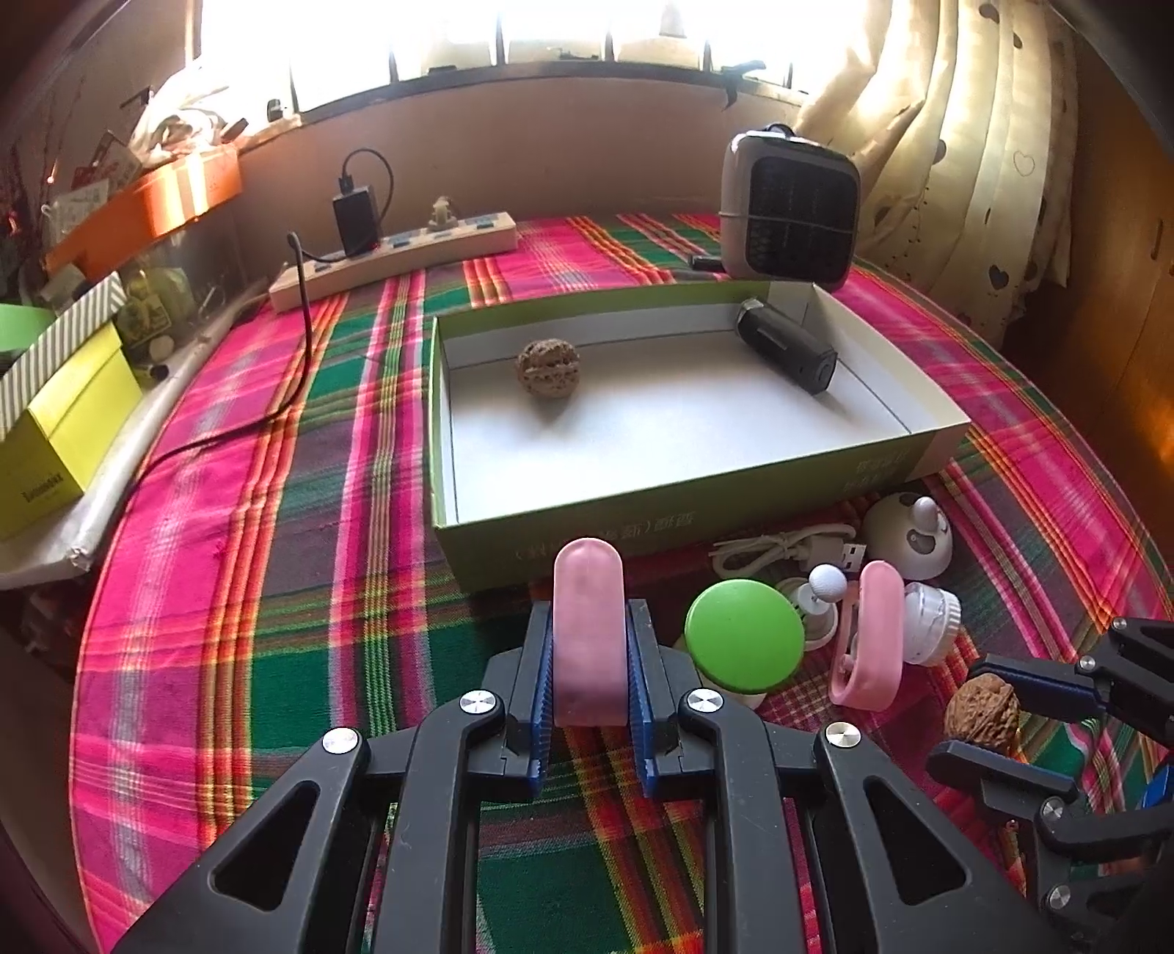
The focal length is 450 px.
With image rows numbered from the top starting at zero, is the row number of the walnut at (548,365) larger than that of the pink clip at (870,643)? no
When adding a border on one side to centre the pink clip, which side gets the border, right or left? right
A lid slides in horizontally and hides the white power strip only after hiding the pink clip. From which side of the image does it enter: right or left? right
Treating the picture as a map oriented with south at the top, which is further south: the white power strip or the pink clip? the white power strip
Adding atmospheric haze in post, where far objects fade toward gray, which of the pink clip or the walnut would fade more toward gray? the walnut
